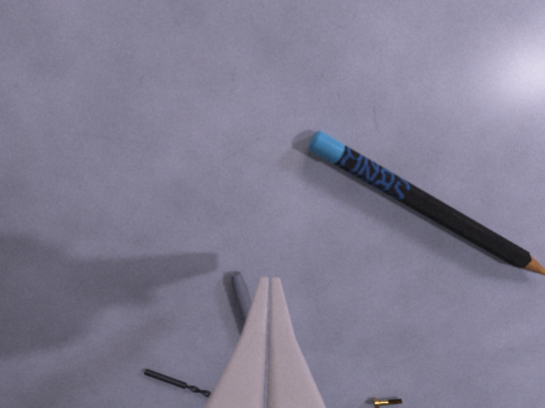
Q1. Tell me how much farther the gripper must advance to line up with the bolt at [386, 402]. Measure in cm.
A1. About 2.8 cm

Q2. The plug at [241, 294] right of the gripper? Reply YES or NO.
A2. NO

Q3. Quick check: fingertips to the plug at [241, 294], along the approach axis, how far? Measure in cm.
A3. About 2.4 cm

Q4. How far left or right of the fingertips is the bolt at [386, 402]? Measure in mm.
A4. 70 mm right

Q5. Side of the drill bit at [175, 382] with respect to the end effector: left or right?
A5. Left

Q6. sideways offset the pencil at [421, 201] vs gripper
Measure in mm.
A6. 69 mm right

